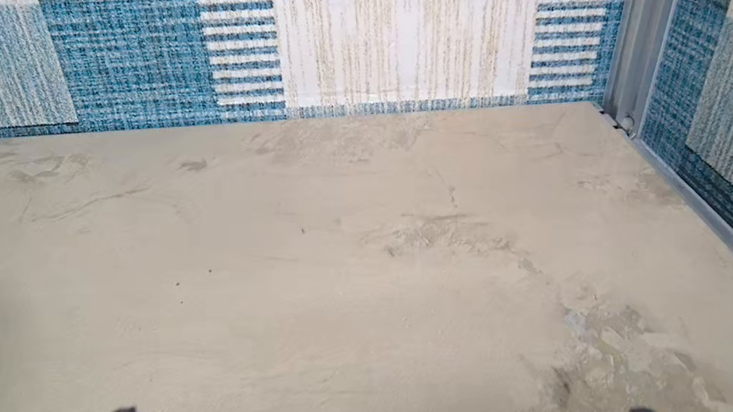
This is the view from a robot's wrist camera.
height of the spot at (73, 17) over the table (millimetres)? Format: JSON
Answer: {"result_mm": 90}
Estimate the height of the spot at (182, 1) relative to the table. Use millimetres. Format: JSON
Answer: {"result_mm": 100}
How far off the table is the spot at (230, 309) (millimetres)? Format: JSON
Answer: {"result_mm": 0}
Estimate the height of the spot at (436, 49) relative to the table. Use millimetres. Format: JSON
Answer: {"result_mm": 46}
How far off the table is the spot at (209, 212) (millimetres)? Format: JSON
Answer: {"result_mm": 0}
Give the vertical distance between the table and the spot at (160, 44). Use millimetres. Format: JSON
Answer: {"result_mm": 62}
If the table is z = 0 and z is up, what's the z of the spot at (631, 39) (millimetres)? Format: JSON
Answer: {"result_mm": 54}
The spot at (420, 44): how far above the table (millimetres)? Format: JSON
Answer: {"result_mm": 52}
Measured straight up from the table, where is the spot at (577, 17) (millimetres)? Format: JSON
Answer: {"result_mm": 71}
